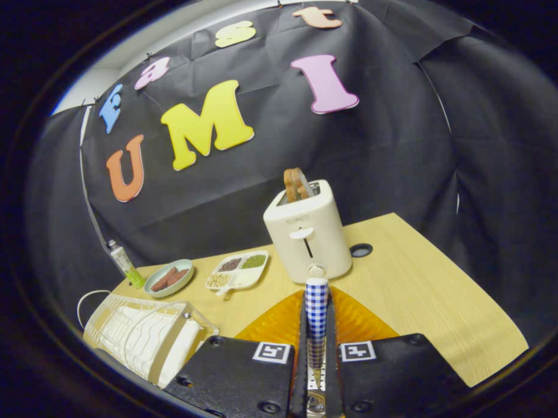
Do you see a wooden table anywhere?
yes
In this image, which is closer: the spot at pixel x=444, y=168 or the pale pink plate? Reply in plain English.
I don't see the pale pink plate anywhere in the frame.
